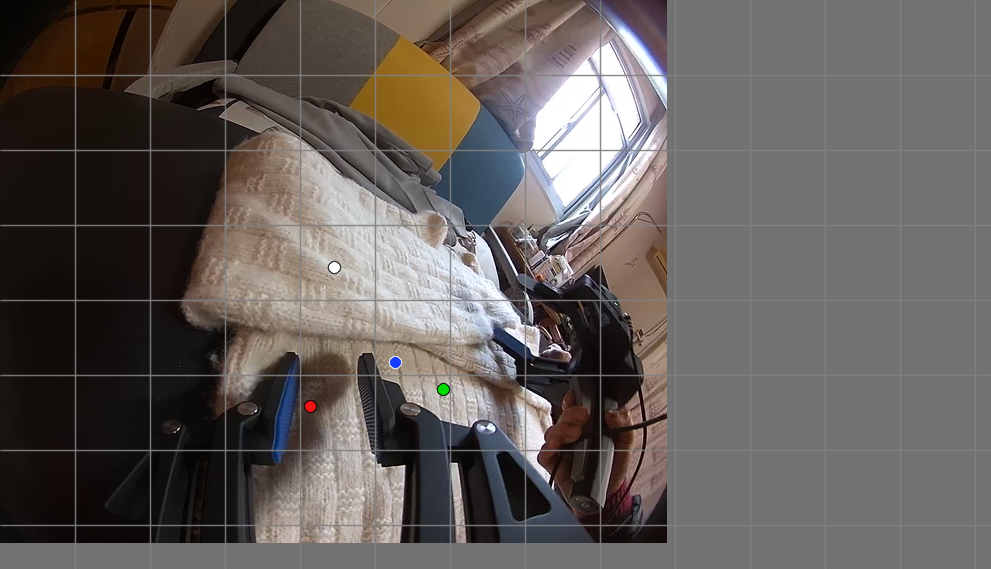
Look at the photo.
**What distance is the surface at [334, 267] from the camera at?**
133 mm

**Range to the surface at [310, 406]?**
109 mm

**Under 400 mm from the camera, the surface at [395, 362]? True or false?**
true

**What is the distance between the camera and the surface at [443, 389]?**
156 mm

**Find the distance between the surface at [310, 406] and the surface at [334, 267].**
70 mm

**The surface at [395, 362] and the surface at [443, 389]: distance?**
46 mm

